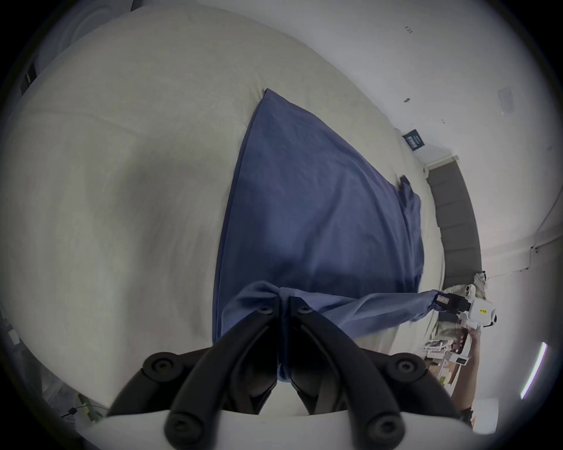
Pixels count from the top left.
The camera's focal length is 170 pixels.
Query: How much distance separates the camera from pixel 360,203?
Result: about 27.8 centimeters
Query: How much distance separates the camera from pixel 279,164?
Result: about 19.6 centimeters
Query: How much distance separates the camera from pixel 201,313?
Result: about 12.7 centimeters
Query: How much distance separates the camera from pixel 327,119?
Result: about 28.6 centimeters
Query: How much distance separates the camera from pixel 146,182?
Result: about 11.9 centimeters
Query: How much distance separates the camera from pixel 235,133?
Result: about 17.4 centimeters
